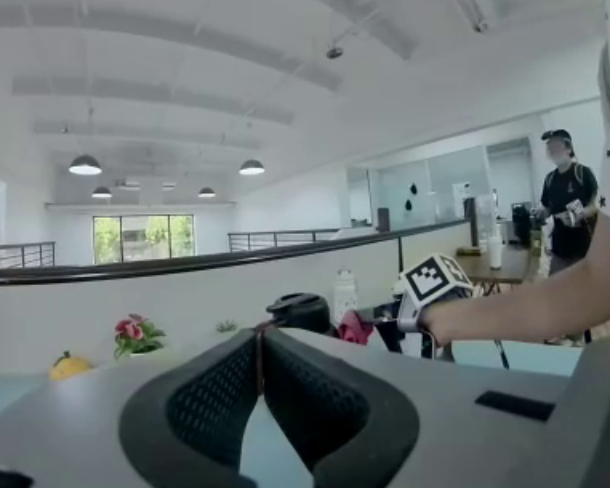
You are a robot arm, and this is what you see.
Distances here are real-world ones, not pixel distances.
The distance of point (173, 45) from point (117, 205) is about 13.3 ft.
The straight-line distance between point (394, 108) and point (296, 36) is 6.3 ft.
Between point (389, 2) and point (296, 36), the object deeper in the scene is point (296, 36).
Of point (196, 162) and point (394, 108), the one farther from the camera is point (196, 162).
Seen from the camera, of point (173, 45) and point (375, 261) the further one is point (173, 45).
Point (117, 205) appears at a camera distance of 15.1 ft.
The estimated distance from point (389, 2) to point (196, 162) is 17.4 ft.
